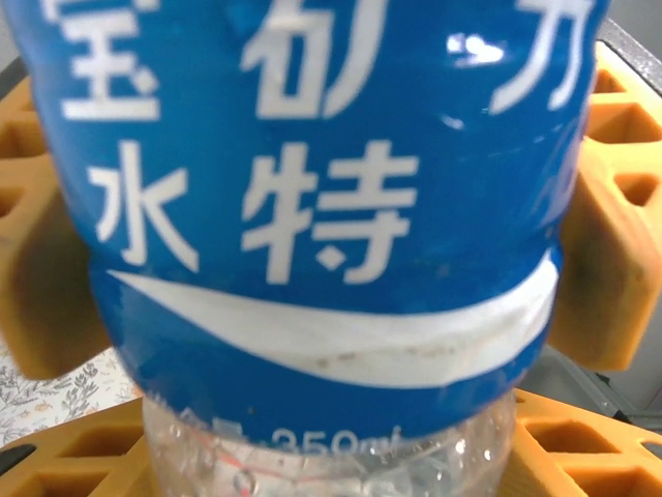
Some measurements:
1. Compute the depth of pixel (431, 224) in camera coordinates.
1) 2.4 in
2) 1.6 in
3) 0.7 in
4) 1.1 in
2)
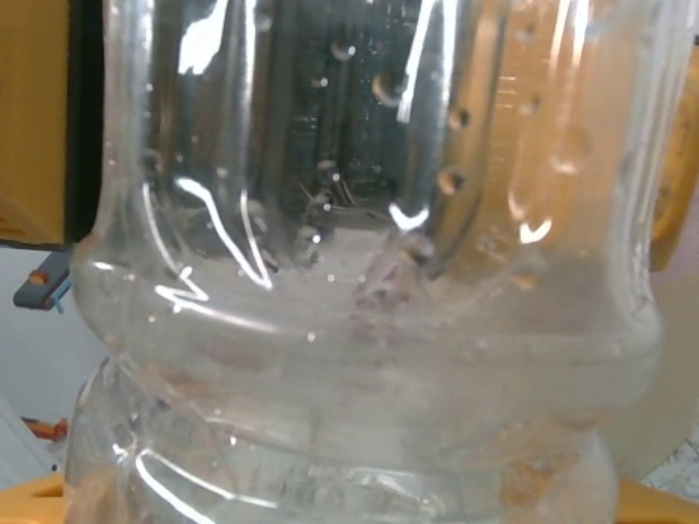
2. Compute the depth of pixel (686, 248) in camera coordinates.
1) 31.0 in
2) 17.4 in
2)
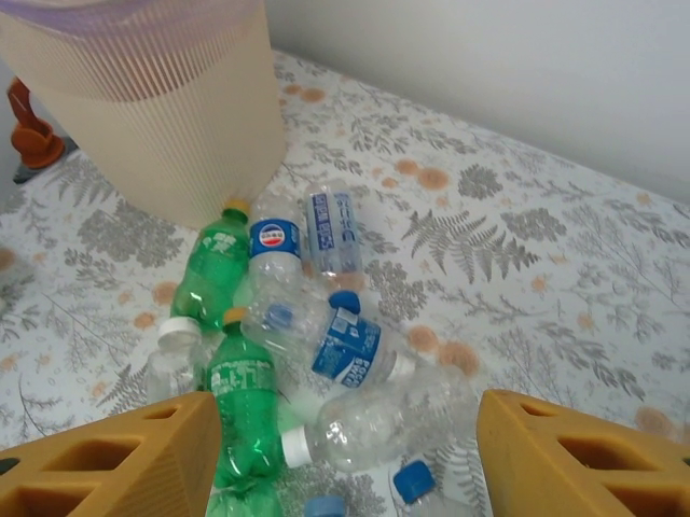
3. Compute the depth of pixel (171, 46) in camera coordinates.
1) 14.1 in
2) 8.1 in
1)
